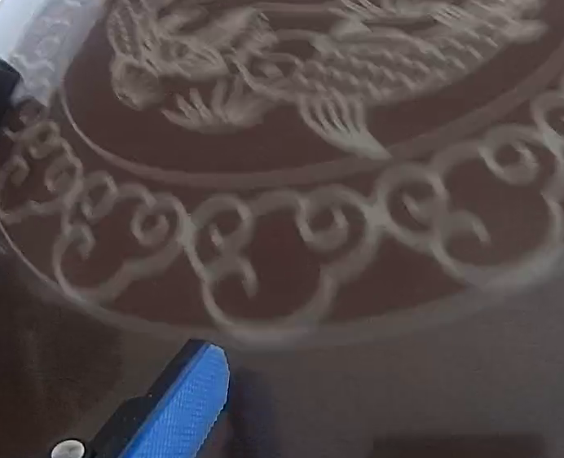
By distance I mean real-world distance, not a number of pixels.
Operator: Work out how far pixel [72, 0] is from pixel [37, 96].
Robot: 3.4in
Operator: How far away from the viewer does pixel [72, 0] sit?
Robot: 10.5in
Operator: How far off is pixel [166, 160] from pixel [403, 174]?
Robot: 3.2in
